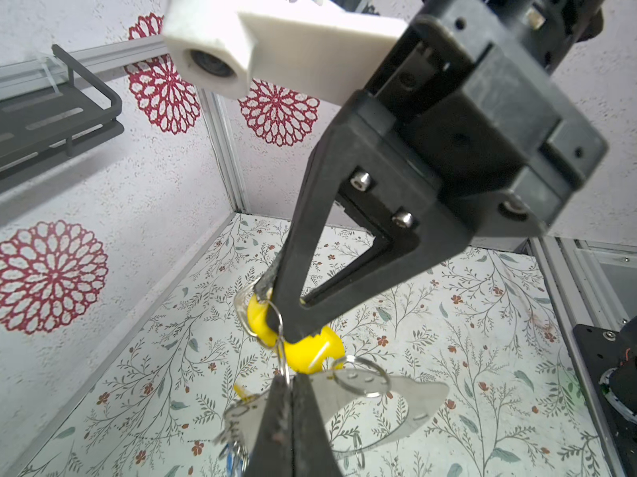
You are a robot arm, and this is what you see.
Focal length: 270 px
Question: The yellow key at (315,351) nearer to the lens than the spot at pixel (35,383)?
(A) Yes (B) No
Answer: A

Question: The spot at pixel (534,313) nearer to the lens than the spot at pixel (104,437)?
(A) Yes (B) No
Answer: B

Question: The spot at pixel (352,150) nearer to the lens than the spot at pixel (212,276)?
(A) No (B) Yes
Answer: B

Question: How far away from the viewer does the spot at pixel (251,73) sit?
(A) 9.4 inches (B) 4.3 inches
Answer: B

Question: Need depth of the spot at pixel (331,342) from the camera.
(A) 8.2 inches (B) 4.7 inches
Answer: B

